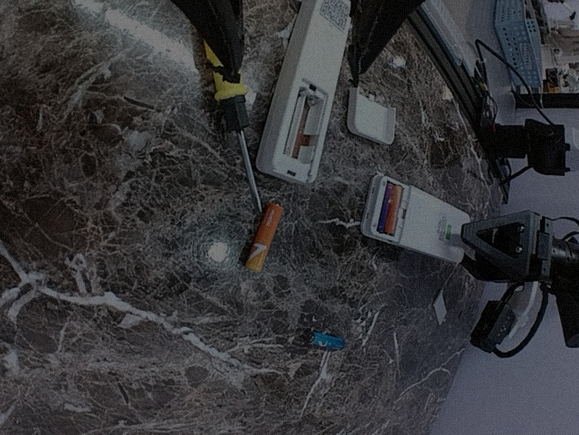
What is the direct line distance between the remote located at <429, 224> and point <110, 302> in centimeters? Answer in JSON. {"estimate_cm": 26.2}
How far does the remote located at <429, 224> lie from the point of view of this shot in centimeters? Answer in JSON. {"estimate_cm": 27.4}
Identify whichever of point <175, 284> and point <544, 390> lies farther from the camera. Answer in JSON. {"estimate": "point <544, 390>"}
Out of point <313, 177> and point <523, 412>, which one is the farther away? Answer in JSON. {"estimate": "point <523, 412>"}
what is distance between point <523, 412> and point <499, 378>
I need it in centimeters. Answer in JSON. {"estimate_cm": 10.1}
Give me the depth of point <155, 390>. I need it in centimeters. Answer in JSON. {"estimate_cm": 15.6}
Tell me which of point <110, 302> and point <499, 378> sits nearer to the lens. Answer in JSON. {"estimate": "point <110, 302>"}
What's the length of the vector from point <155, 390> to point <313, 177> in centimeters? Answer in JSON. {"estimate_cm": 16.6}
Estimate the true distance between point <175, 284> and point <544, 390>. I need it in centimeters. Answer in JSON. {"estimate_cm": 71.1}
